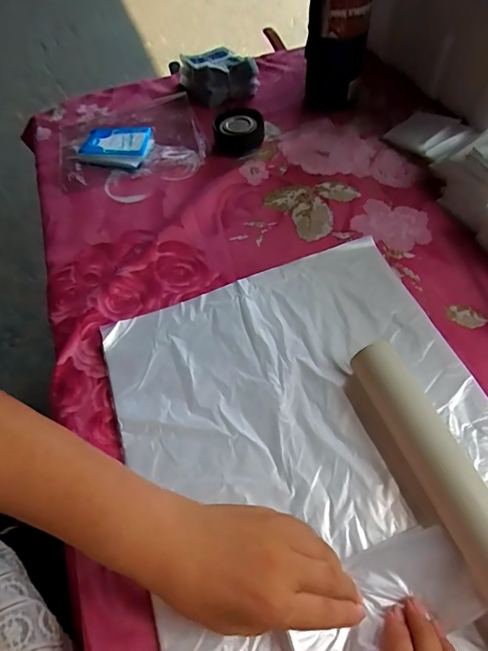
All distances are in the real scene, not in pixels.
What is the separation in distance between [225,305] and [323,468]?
7.14 inches

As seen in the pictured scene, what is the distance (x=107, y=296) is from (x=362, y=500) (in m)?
0.31

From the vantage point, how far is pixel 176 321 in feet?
1.37

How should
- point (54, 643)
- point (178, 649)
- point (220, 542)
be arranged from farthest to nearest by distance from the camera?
point (54, 643)
point (178, 649)
point (220, 542)

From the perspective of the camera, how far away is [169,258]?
18.58 inches

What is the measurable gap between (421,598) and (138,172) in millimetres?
533

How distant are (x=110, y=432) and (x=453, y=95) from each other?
1.972ft

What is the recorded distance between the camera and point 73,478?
25.5 centimetres

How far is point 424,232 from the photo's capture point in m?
0.47

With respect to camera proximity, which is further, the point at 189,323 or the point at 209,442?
the point at 189,323

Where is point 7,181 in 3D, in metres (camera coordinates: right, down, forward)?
(-0.738, -0.449, 1.322)

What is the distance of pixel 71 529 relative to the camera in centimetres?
25.0

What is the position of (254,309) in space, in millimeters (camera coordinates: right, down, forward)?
(11, -16, 426)

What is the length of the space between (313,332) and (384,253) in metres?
0.13

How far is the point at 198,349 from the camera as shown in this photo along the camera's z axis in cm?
39.9

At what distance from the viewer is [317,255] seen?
0.46 m

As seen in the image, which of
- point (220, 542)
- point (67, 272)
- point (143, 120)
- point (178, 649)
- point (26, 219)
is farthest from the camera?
point (26, 219)

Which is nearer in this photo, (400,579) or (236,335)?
(400,579)

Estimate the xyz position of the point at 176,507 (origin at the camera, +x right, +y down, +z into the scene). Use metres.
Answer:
(-0.042, 0.112, 0.260)

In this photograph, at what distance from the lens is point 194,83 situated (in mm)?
596

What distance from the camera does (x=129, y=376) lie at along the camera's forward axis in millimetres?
387

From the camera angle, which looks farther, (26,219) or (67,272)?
(26,219)

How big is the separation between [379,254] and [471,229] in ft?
0.36
